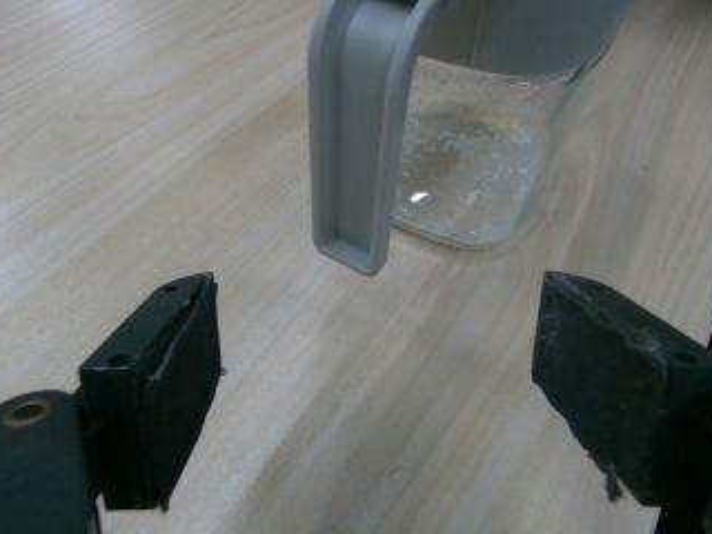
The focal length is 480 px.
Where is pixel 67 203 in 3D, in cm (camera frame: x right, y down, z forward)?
(-11.3, -2.5, 18.5)

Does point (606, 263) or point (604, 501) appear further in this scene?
point (606, 263)

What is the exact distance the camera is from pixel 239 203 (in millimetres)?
185

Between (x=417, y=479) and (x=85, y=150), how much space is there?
187mm

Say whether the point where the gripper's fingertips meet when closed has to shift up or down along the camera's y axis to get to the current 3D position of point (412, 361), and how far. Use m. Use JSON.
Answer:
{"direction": "down", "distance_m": 0.021}

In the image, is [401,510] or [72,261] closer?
[401,510]

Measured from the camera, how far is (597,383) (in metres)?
0.079

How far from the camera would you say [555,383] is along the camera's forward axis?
91 mm

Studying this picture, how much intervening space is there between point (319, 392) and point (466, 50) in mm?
98

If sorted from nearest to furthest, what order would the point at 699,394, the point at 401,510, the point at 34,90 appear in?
1. the point at 699,394
2. the point at 401,510
3. the point at 34,90

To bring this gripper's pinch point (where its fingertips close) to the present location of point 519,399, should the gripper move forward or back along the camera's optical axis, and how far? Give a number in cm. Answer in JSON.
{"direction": "forward", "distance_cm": 2.5}

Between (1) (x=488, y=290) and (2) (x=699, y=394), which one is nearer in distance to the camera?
(2) (x=699, y=394)

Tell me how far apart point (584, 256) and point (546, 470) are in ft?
0.251

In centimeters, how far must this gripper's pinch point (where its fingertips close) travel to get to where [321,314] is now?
4.6

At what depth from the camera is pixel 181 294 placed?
8.4 centimetres

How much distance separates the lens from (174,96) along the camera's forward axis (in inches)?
8.98

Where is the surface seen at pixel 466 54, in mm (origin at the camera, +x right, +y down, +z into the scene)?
(25, -49, 112)

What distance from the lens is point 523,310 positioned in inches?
6.17

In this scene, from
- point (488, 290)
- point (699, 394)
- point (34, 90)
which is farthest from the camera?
point (34, 90)

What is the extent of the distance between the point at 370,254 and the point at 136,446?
0.078 metres

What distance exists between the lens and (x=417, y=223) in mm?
172

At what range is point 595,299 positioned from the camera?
0.274 ft

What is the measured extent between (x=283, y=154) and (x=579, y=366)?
0.151 meters

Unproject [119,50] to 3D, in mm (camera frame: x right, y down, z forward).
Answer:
(-127, -117, 254)

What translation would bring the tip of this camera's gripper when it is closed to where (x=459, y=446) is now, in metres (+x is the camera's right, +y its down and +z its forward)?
(0.022, 0.041, 0.018)

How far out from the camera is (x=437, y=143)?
197 millimetres

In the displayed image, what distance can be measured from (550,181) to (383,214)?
0.339ft
